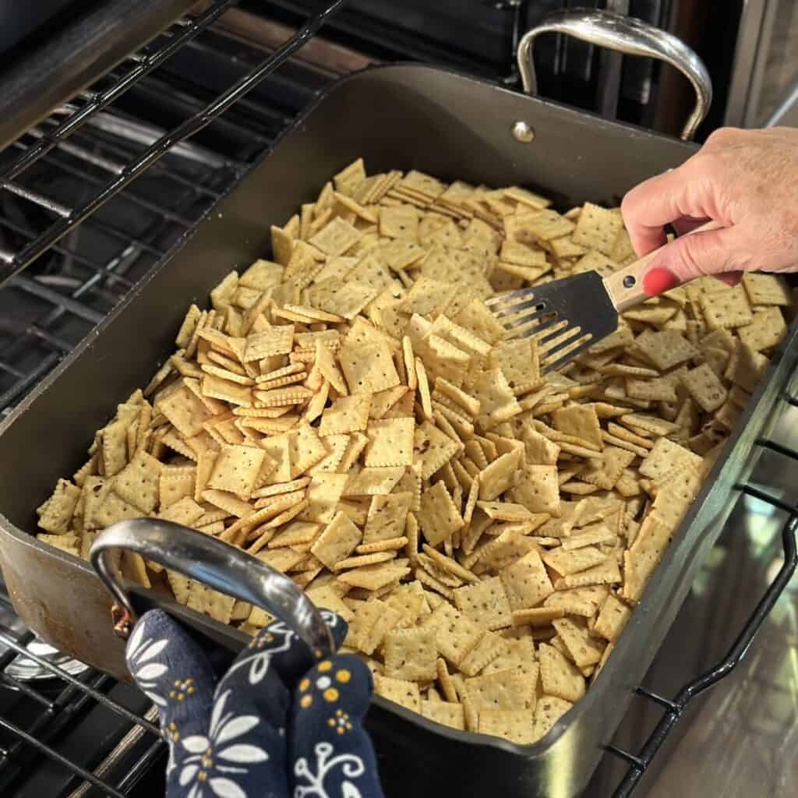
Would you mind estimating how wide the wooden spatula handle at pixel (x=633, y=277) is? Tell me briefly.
About 2.2 cm.

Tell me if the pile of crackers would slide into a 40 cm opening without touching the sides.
Yes.

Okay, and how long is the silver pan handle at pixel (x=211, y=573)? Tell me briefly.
Best guess, 10.9 cm.

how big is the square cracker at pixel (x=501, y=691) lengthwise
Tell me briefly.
Looks like 3.6 cm.

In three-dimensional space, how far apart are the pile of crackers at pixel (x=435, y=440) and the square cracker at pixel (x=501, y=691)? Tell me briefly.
It comes to 14.9 cm.

